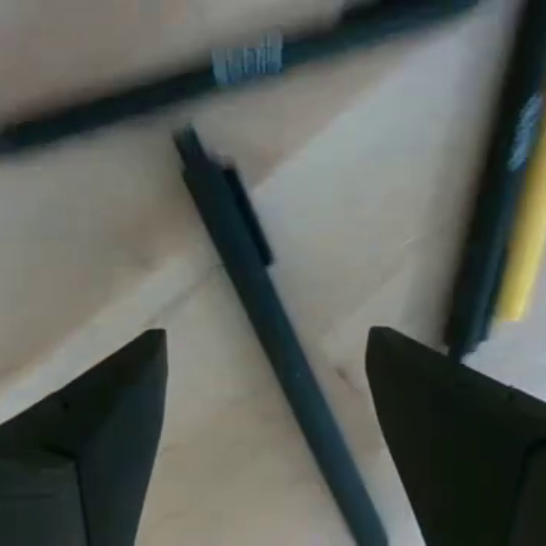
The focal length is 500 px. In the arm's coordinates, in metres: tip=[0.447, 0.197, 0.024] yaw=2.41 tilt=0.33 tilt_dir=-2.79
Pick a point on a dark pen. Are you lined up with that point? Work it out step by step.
Dark pen: at (273, 342)
Where the gripper would land: (252, 327)
Gap right in the image ≈ 0.007 m
Gap up in the image ≈ -0.005 m
Image right, in the arm's axes = (cos(yaw), sin(yaw)) = (cos(2.41), sin(2.41)) = (-0.744, 0.668)
Image up, in the arm's axes = (-sin(yaw), cos(yaw)) = (-0.668, -0.744)
Move = gap right × image right + gap up × image up = 0.007 × (-0.744, 0.668) + (-0.005) × (-0.668, -0.744) = (-0.002, 0.008) m
Target = tip + move = (0.447, 0.197) + (-0.002, 0.008) = (0.445, 0.205) m
Distance to move = √((-0.002)² + 0.008²) = 0.008 m
Lined up (within 0.02 m)? 0.008 < 0.02, so yes
